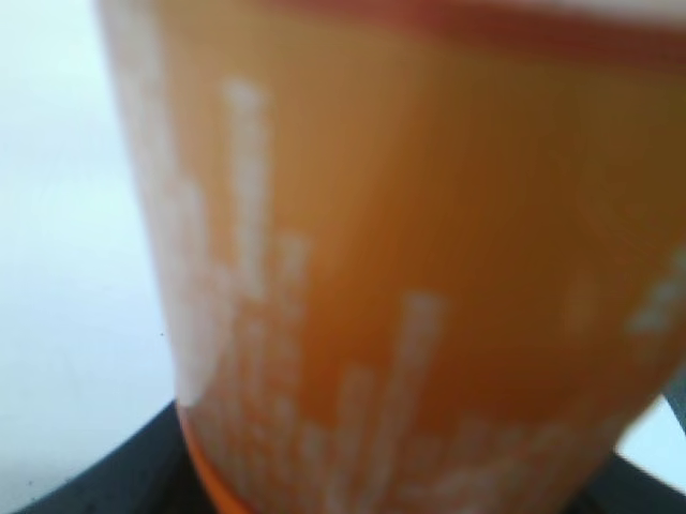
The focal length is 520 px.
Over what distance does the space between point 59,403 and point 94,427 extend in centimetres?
1.5

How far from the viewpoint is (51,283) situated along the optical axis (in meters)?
0.202

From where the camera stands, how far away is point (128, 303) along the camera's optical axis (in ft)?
0.669

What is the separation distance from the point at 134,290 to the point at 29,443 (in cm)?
6.4

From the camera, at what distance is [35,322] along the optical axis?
190 millimetres

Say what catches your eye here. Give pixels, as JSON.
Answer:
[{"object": "bottle", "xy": [407, 280]}]

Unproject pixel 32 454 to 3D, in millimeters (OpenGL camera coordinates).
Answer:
(-95, -64, -161)

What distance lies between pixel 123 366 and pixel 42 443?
3.3 cm

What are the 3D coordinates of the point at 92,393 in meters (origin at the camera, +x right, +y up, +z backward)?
(-0.084, -0.050, -0.177)

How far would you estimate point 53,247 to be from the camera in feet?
0.702

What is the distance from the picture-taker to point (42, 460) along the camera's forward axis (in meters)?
0.160

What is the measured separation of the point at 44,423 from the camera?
0.167 m

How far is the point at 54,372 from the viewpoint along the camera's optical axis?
0.587 feet

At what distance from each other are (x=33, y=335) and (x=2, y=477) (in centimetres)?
4.9

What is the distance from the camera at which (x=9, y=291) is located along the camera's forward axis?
19.6 cm
